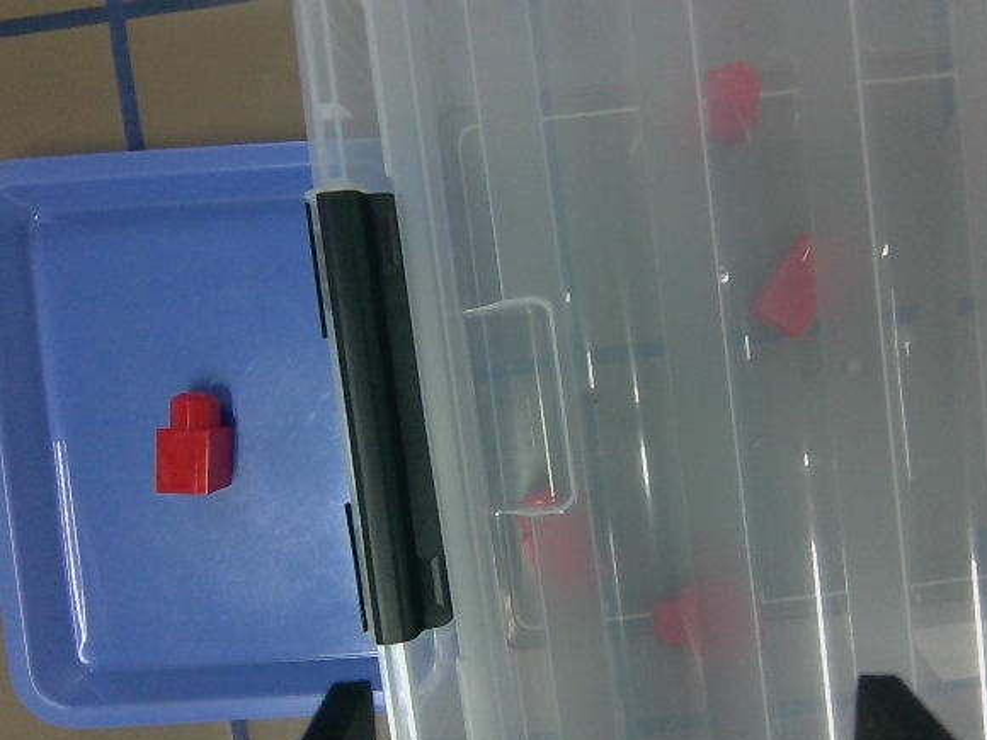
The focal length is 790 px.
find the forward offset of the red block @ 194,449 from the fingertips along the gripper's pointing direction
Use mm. That'd be 289mm.
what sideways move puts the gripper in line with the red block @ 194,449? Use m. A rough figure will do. It's 0.22m left.
